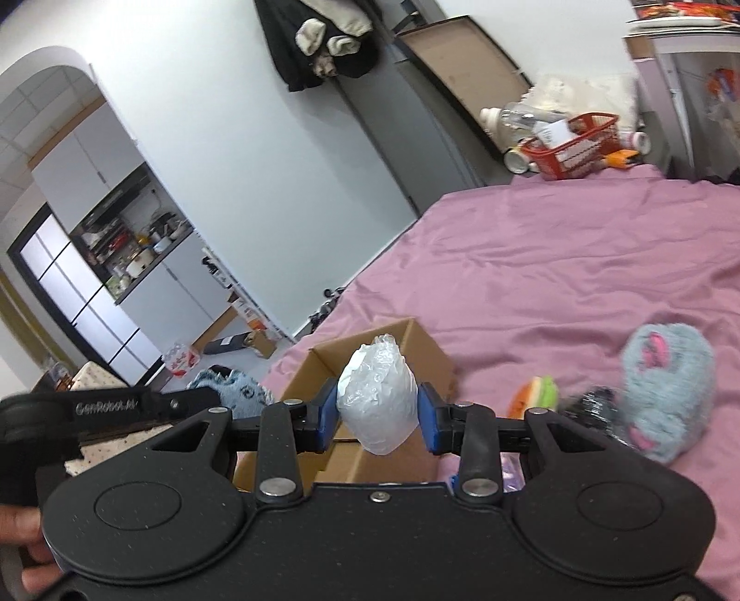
Depth of the spot at (222, 235) from the viewer? Use a full sentence.

Along the camera's viewing axis, the spot at (222, 235) is 4.4 ft out.

What's the depth to the spot at (155, 271)? Use a full sentence.

From where the picture was taken, the spot at (155, 271) is about 7.1 ft away.

Need depth of the spot at (445, 362) from the camera. Use a full sentence.

The spot at (445, 362) lies at roughly 1.1 ft from the camera.

The spot at (274, 357) — depth? Use a full sentence.

The spot at (274, 357) lies at roughly 5.5 ft from the camera.

Which object, the spot at (411, 126) or the spot at (467, 510), has more distance to the camera? Use a full sentence.

Of the spot at (411, 126) and the spot at (467, 510), the one farther from the camera is the spot at (411, 126).

